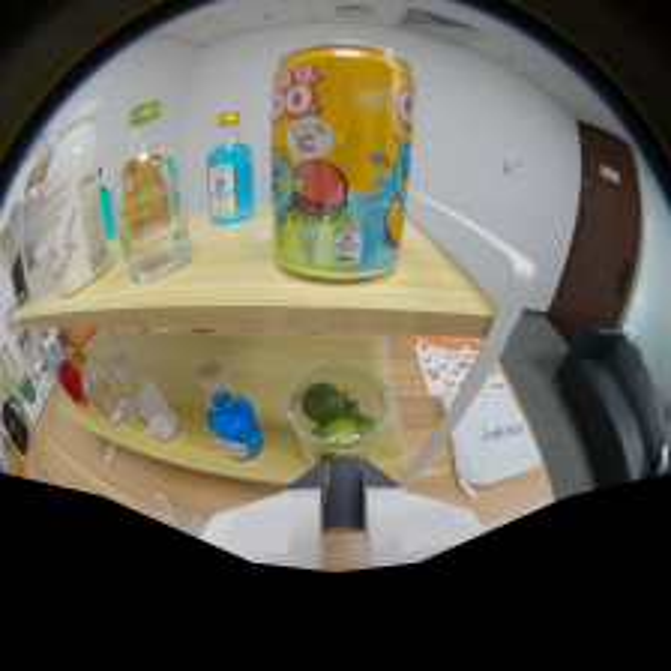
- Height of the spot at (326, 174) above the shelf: 4.1 cm
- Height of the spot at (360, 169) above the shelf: 4.4 cm
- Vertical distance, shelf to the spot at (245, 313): 0.0 cm
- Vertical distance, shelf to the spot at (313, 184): 3.8 cm
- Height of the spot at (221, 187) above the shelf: 3.1 cm
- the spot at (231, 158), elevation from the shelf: 5.3 cm
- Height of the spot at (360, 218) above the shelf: 2.6 cm
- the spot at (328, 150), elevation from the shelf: 5.0 cm
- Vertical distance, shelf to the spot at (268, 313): 0.0 cm
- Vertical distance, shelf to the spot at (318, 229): 2.2 cm
